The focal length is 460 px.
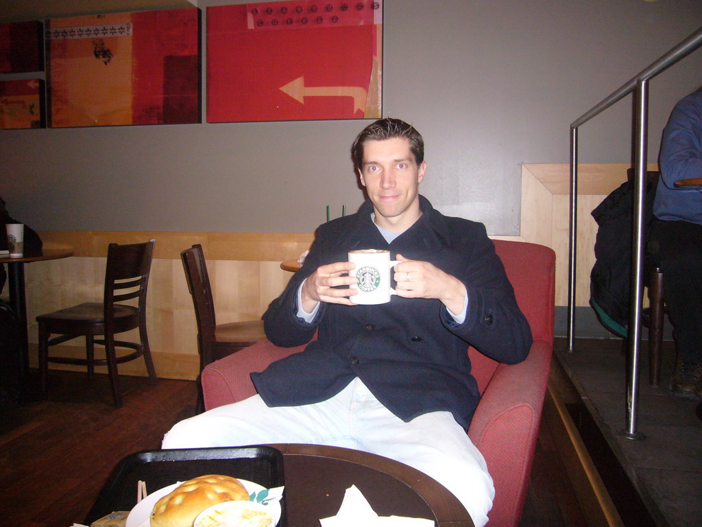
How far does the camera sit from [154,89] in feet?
9.60

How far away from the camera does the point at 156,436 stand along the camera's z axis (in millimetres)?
2223

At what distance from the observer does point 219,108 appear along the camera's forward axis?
2.87 meters

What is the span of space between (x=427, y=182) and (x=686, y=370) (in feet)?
5.13

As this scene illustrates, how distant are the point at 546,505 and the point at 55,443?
2116 mm

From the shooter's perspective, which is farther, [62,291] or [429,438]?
[62,291]

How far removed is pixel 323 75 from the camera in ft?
9.02

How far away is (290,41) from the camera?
9.09 ft

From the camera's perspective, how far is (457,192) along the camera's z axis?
8.95 feet

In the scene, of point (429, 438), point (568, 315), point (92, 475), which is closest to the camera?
point (429, 438)

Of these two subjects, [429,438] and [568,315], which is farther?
[568,315]

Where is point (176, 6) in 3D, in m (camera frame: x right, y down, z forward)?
(-1.07, -1.57, 2.84)

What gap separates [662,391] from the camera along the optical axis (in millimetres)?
1760

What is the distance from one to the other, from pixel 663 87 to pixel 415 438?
247 cm

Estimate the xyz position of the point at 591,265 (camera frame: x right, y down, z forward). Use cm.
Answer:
(133, 1, 256)

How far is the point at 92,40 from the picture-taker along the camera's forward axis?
2.99 metres

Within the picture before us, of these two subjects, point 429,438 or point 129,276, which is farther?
point 129,276

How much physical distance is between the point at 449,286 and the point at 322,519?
611mm

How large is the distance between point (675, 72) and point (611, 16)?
1.48 ft

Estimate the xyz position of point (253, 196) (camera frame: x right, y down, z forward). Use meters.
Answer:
(-0.61, -0.42, 2.91)

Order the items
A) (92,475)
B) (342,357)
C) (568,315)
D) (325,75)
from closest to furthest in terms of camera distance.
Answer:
(342,357) → (92,475) → (568,315) → (325,75)

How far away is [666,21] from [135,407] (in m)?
3.54

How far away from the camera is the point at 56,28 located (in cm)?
304
